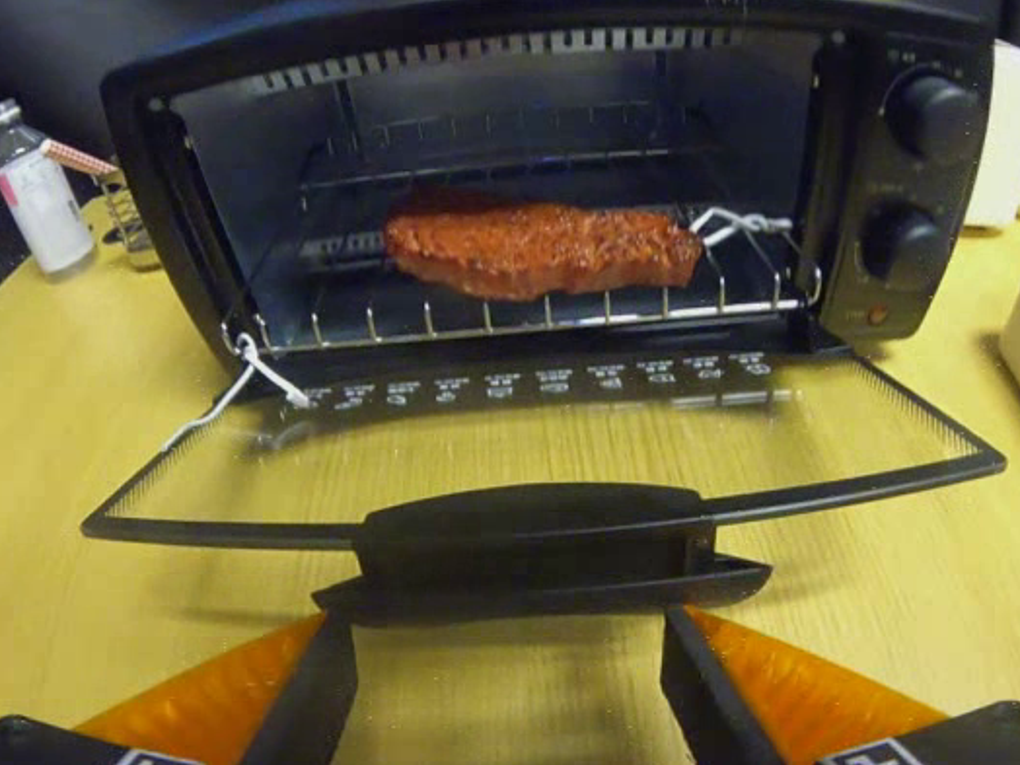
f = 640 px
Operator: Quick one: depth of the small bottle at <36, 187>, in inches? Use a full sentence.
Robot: In camera coordinates, the small bottle at <36, 187> has a depth of 16.9 in.
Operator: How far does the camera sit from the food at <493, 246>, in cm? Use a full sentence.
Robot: The range from the camera to the food at <493, 246> is 24.8 cm.
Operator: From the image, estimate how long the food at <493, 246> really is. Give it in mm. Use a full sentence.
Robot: The longest side of the food at <493, 246> is approximately 128 mm.
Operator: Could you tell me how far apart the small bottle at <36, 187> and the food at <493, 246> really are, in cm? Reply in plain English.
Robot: Straight-line distance, the small bottle at <36, 187> to the food at <493, 246>: 46.4 cm.
